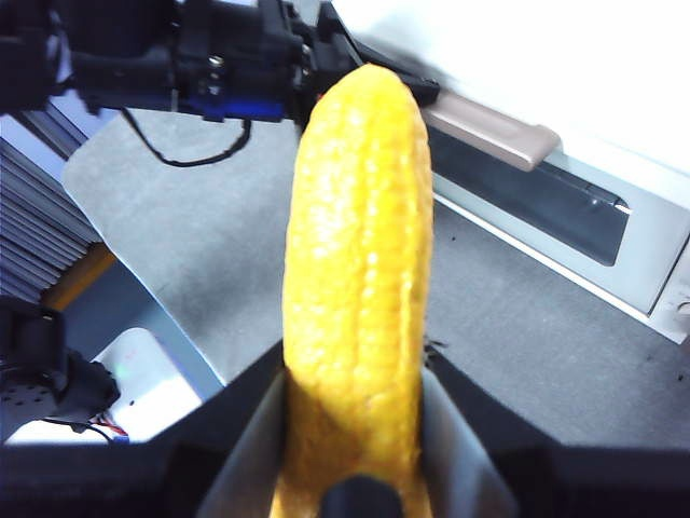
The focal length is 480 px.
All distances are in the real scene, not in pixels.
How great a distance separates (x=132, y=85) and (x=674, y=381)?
0.426 meters

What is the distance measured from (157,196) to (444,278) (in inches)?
15.45

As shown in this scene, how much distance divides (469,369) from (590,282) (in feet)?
0.396

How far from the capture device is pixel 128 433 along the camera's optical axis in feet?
1.555

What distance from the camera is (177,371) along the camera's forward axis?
1.617 feet

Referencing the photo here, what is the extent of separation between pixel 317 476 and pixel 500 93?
0.831 ft

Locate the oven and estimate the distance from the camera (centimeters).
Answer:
[582,206], 32.3 centimeters

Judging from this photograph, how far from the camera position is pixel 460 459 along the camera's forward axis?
9.0 centimetres

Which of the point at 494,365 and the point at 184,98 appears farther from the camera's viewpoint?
the point at 494,365

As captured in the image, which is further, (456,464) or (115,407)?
(115,407)

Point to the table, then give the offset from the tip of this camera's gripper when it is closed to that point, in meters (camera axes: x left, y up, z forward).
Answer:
[507,345], offset (-0.131, -0.050, 0.282)

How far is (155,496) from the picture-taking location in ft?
0.178

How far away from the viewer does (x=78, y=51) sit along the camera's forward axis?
265mm

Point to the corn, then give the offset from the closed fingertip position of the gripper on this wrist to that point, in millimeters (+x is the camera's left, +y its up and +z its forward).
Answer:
(358,292), offset (-1, 19, -34)

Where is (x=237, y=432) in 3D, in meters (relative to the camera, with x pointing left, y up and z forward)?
(0.020, -0.030, 0.083)

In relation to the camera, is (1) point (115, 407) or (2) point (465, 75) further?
(1) point (115, 407)

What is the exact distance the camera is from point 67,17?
251 mm

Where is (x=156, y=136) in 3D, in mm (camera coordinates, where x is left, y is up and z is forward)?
(279, 172, 693)

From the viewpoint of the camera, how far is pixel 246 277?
0.528 m

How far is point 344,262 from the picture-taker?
99mm
